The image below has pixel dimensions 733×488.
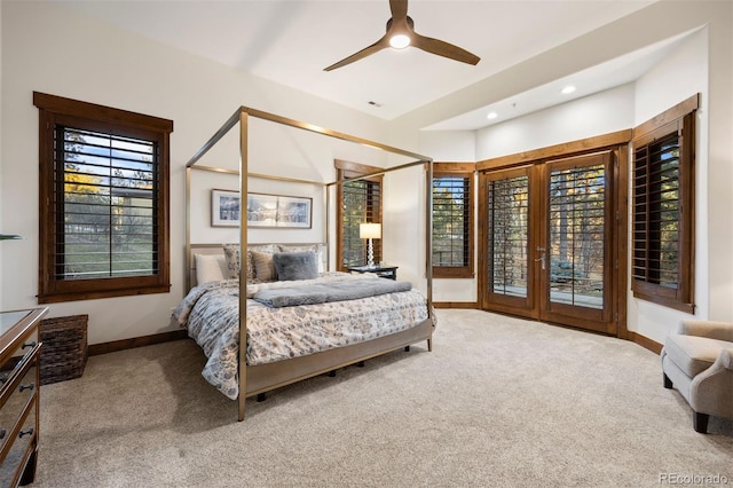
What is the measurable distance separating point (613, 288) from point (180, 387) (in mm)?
4666

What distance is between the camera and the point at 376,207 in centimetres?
569

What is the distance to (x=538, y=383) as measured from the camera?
8.65 feet

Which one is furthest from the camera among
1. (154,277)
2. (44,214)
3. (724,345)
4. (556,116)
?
(556,116)

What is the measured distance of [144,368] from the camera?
2.90 m

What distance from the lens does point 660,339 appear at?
3311mm

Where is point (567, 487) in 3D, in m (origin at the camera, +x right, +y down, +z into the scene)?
(0.95, 1.15, 1.53)

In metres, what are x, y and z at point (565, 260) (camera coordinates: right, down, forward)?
(2.62, 0.22, 4.28)

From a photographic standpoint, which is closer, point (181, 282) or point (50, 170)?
point (50, 170)

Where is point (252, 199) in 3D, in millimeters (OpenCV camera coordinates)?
(-1498, -580, 4270)

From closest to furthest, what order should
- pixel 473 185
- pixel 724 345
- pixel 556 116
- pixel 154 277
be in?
1. pixel 724 345
2. pixel 154 277
3. pixel 556 116
4. pixel 473 185

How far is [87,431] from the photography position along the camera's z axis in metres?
1.95

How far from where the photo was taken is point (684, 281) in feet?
9.78

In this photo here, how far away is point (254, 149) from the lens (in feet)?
14.4

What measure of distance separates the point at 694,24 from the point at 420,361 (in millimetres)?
3831

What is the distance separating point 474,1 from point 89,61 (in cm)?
371

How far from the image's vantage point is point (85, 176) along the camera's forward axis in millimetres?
3174

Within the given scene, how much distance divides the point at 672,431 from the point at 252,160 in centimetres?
468

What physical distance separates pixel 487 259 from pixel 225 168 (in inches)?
159

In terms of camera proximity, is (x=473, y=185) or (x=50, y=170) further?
(x=473, y=185)

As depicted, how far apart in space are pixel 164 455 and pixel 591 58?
4.93 m

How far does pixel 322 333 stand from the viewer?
2479 millimetres

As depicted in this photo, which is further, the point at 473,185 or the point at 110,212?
the point at 473,185
